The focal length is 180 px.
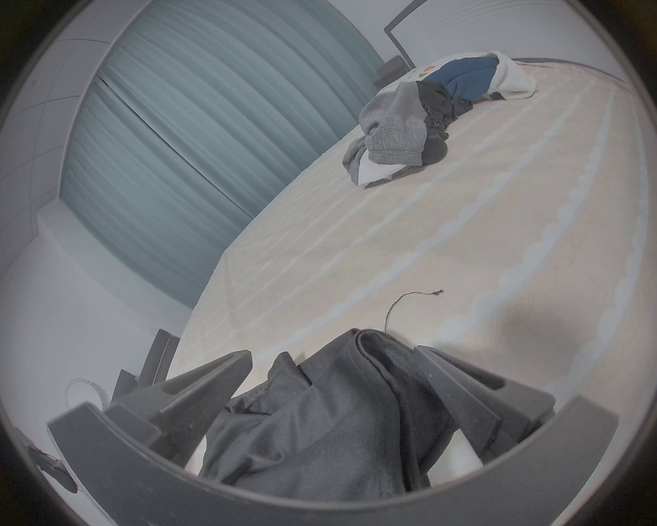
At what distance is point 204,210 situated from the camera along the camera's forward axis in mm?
1362

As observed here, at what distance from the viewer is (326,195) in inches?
17.18

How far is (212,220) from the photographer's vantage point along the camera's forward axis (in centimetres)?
142.6

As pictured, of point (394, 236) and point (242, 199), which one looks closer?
point (394, 236)

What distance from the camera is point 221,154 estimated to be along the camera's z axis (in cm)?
113.8

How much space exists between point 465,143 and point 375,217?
0.19 meters

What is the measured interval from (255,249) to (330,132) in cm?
117.2

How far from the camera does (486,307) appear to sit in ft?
0.31

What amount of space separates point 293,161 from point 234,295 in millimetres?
1214

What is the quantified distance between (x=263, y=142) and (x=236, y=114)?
0.32m

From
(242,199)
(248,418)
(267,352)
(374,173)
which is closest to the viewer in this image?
(248,418)

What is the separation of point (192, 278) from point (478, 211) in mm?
2363

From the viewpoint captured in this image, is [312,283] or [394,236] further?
[312,283]

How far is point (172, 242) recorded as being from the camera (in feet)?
4.76

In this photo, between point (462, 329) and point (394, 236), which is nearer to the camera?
point (462, 329)

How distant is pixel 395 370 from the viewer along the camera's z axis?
9.4 cm

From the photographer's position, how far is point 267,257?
1.467ft

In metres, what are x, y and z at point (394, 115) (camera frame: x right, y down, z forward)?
(0.099, -0.220, 0.207)

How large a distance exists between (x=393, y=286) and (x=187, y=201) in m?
1.82

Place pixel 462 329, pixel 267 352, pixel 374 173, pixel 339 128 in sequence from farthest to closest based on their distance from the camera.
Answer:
pixel 339 128 → pixel 374 173 → pixel 267 352 → pixel 462 329

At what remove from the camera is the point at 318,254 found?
11.11 inches

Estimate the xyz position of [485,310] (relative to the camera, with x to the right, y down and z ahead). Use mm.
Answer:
(107, 32, 95)

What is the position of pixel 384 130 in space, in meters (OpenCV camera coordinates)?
(0.082, -0.194, 0.214)
